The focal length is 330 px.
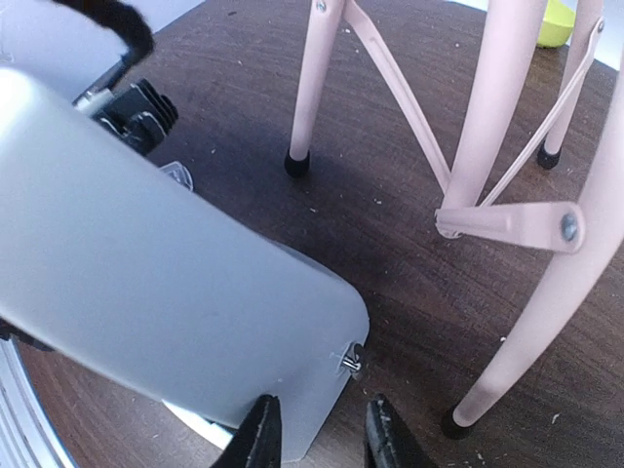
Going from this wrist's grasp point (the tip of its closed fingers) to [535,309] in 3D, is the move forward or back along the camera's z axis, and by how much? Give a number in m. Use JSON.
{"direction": "back", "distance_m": 0.018}

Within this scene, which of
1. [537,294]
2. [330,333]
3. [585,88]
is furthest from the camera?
[585,88]

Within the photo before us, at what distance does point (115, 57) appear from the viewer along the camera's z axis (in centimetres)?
47.0

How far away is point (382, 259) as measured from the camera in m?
0.22

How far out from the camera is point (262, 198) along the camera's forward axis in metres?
0.26

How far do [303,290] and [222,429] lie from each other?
0.08 meters

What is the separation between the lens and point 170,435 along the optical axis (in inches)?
7.04

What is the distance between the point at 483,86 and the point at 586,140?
244 millimetres

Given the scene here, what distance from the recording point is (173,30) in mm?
469

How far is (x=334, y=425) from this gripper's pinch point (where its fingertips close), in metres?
0.10

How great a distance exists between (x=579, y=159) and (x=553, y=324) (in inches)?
10.11

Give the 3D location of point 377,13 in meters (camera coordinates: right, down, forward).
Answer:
(0.085, -0.304, 0.387)

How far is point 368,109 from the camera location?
0.950 ft

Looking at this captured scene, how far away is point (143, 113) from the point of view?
3.99 inches

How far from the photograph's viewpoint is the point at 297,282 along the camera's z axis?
0.316ft

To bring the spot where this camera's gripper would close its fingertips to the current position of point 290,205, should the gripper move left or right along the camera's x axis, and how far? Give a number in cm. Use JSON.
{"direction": "left", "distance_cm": 2.2}

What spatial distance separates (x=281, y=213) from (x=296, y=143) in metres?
0.06

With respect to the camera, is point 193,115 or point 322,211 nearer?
point 322,211

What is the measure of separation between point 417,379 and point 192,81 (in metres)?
0.40

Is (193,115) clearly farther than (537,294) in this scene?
Yes

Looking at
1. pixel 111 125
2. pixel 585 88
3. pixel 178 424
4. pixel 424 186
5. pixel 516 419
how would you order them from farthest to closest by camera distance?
pixel 585 88
pixel 424 186
pixel 178 424
pixel 516 419
pixel 111 125

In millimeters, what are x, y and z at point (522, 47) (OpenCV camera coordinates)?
(67, -60, 82)

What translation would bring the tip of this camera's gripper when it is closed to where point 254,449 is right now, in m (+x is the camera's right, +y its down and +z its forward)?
(-0.016, -0.005, -0.029)

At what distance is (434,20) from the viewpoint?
36.3 centimetres

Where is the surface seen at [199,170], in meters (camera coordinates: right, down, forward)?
(-0.107, -0.056, 0.285)

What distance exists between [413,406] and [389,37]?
0.38 metres

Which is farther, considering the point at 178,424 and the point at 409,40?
the point at 409,40
